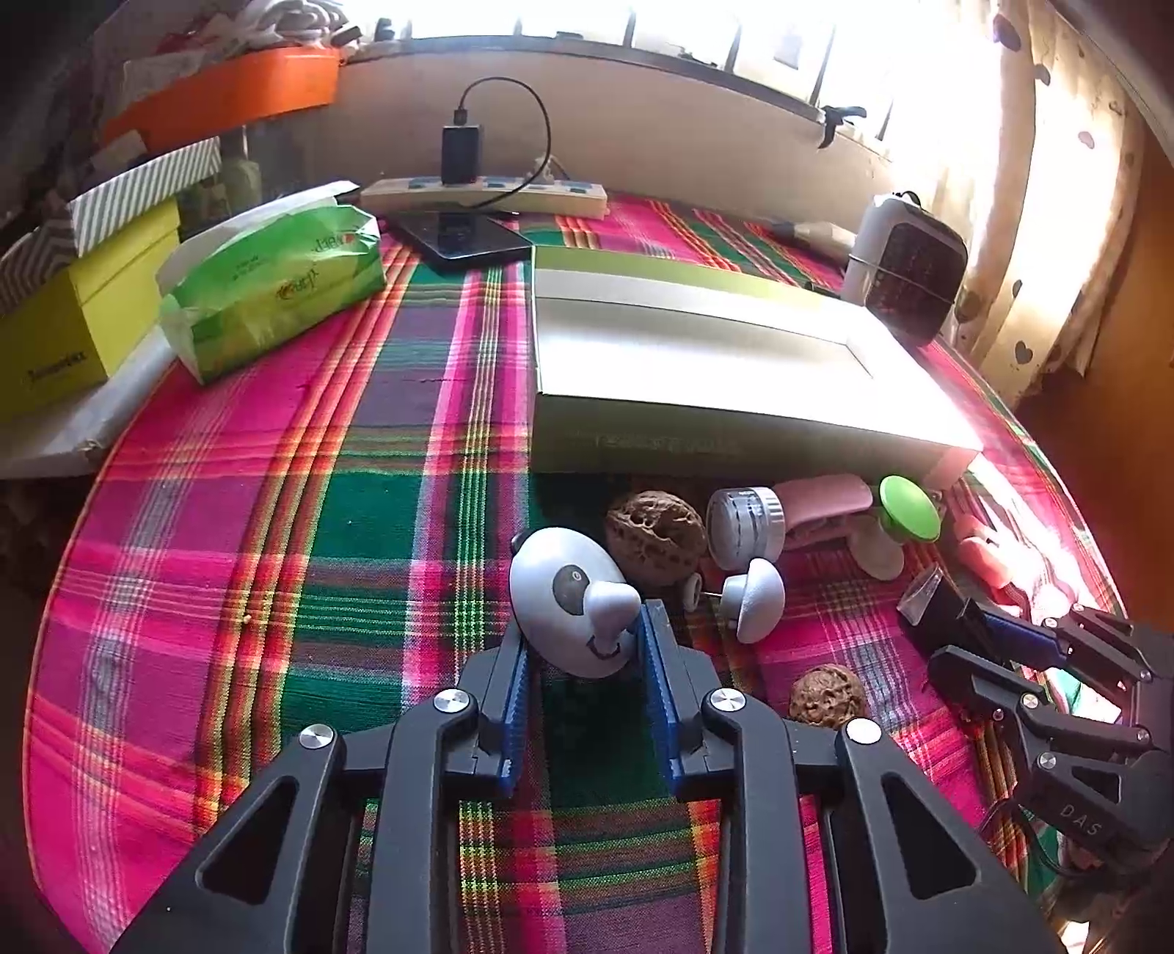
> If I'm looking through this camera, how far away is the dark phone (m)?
0.287 metres
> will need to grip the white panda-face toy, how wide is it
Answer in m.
0.041 metres
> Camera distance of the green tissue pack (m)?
0.178 metres
